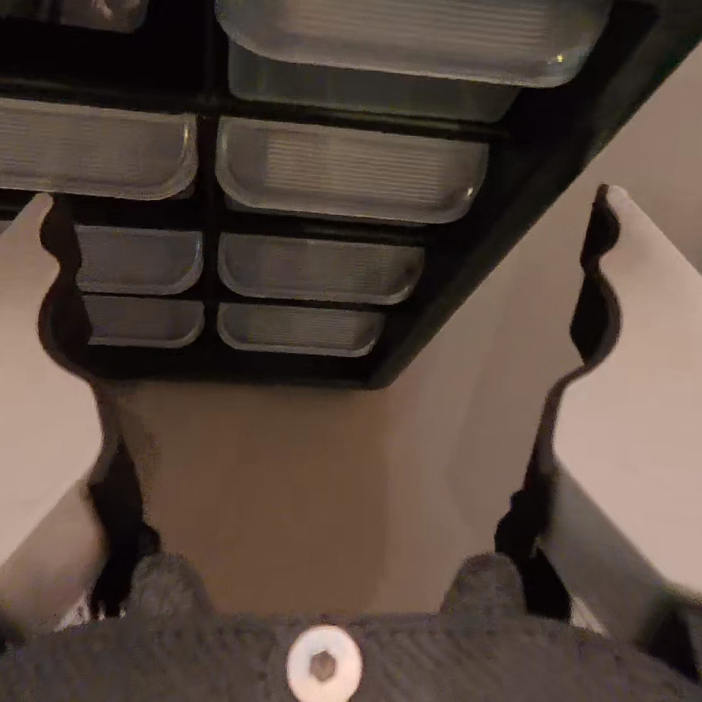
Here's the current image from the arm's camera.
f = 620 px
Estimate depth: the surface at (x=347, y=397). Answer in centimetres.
I'd say 26.3 centimetres.
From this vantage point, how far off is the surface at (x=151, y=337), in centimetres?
I'd say 19.9 centimetres.
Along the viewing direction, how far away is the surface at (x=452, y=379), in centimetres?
About 27.4 centimetres.
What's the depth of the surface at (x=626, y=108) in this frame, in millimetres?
The camera is 94 millimetres from the surface at (x=626, y=108).
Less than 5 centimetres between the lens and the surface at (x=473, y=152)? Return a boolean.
false
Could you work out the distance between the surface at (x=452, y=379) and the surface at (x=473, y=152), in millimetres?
About 163 millimetres apart.
